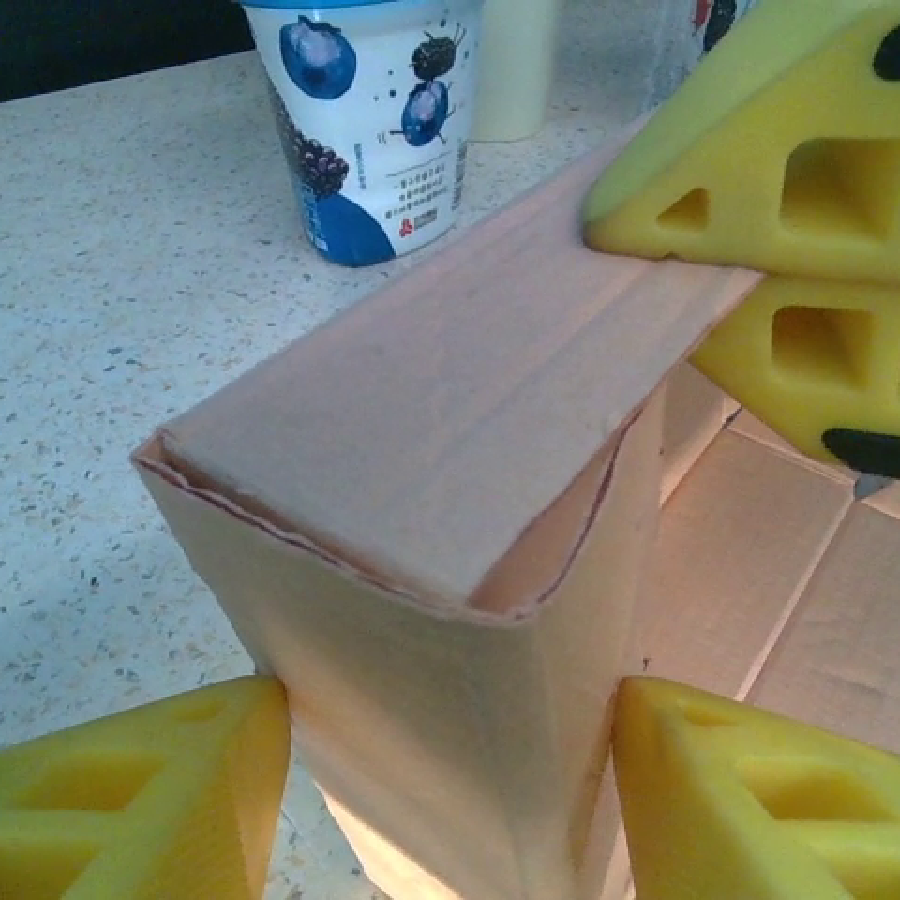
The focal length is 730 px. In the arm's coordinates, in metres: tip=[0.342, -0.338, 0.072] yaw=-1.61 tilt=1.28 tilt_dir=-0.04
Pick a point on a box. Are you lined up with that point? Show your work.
Box: pixel (405, 432)
Going straight down, the gripper lands at: (450, 717)
Error right in the picture ≈ -0.004 m
Error up in the picture ≈ 0.005 m
Picture right, in the arm's axes = (cos(yaw), sin(yaw)) = (cos(-1.61), sin(-1.61)) = (-0.039, -0.999)
Picture up, in the arm's axes = (-sin(yaw), cos(yaw)) = (0.999, -0.039)
Move = error right × picture right + error up × picture up = -0.004 × (-0.039, -0.999) + 0.005 × (0.999, -0.039) = (0.005, 0.004) m
New position = tip + move = (0.342, -0.338) + (0.005, 0.004) = (0.347, -0.334) m
Distance to move = √(0.005² + 0.004²) = 0.006 m
Lined up (within 0.02 m)? 0.006 < 0.02, so yes
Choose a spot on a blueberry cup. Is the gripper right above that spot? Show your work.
Blueberry cup: pixel (370, 113)
Going straight down, the gripper lands at: (450, 717)
Error right in the picture ≈ -0.027 m
Error up in the picture ≈ 0.193 m
Picture right, in the arm's axes = (cos(yaw), sin(yaw)) = (cos(-1.61), sin(-1.61)) = (-0.039, -0.999)
Picture up, in the arm's axes = (-sin(yaw), cos(yaw)) = (0.999, -0.039)
Move = error right × picture right + error up × picture up = -0.027 × (-0.039, -0.999) + 0.193 × (0.999, -0.039) = (0.194, 0.019) m
New position = tip + move = (0.342, -0.338) + (0.194, 0.019) = (0.536, -0.319) m
Distance to move = √(0.194² + 0.019²) = 0.195 m
Lined up (within 0.02 m)? 0.195 ≥ 0.02, so no
